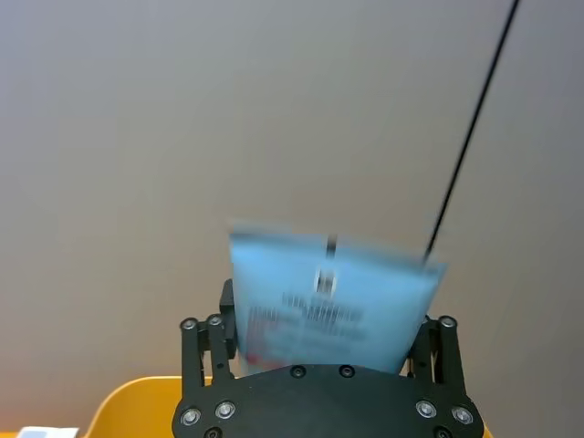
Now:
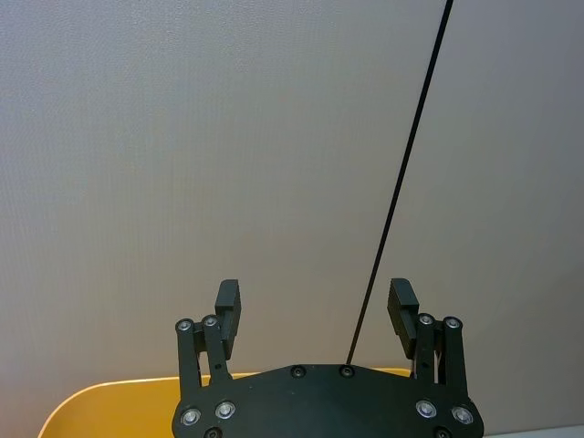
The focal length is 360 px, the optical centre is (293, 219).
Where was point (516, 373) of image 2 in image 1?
[558, 405]
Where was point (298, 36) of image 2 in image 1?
[358, 64]
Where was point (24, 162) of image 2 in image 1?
[107, 170]
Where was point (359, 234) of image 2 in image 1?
[403, 251]
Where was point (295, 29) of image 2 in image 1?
[355, 59]
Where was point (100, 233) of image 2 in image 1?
[164, 236]
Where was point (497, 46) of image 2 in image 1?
[550, 77]
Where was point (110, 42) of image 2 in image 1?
[191, 68]
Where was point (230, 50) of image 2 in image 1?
[295, 76]
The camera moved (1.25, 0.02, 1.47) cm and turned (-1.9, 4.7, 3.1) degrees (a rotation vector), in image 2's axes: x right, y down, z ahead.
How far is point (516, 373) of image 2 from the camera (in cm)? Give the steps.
Match in image 1: (558, 405)
Lens distortion: small
With the camera's turn undone = (558, 405) rotated by (1.9, -4.7, -3.1) degrees = (520, 368)
Parallax in y = 368 - 373 = -5 px, too small to triangulate
Depth ≈ 36.1 cm
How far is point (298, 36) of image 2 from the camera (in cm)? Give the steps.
Match in image 1: (358, 64)
Lens distortion: small
With the camera's turn undone = (358, 64) rotated by (1.9, -4.7, -3.1) degrees = (320, 49)
Parallax in x = 320 - 298 = 22 px
Pixels from centre = 320 - 293 = 27 px
Depth = (focal length · move right - pixels from centre · move ahead) / parallax = (360 · 1.25 - 27 · 1.47) / 22 = (450 - 39.69) / 22 = 410.31 / 22 = 18.7 cm
